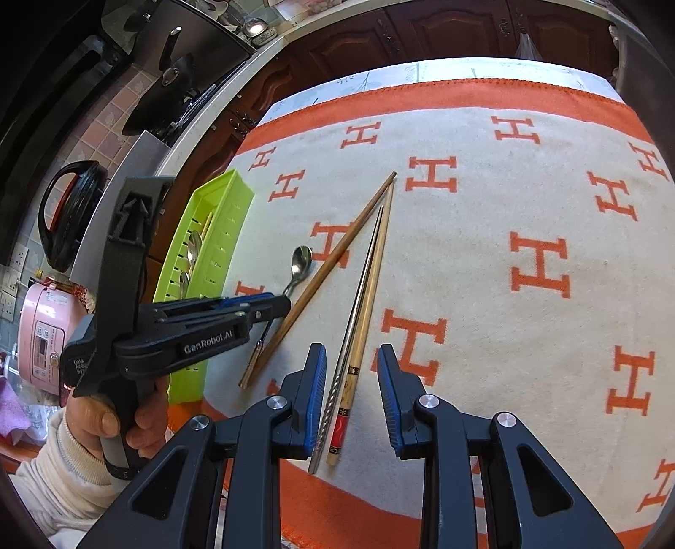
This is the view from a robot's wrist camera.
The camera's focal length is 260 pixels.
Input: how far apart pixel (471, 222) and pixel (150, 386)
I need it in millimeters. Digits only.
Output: 241
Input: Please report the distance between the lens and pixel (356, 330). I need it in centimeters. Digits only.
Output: 18.9
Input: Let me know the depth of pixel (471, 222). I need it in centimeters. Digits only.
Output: 17.6
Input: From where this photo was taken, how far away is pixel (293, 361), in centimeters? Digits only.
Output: 20.7
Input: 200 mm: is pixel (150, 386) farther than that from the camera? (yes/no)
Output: no
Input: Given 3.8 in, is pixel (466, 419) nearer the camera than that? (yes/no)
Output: yes
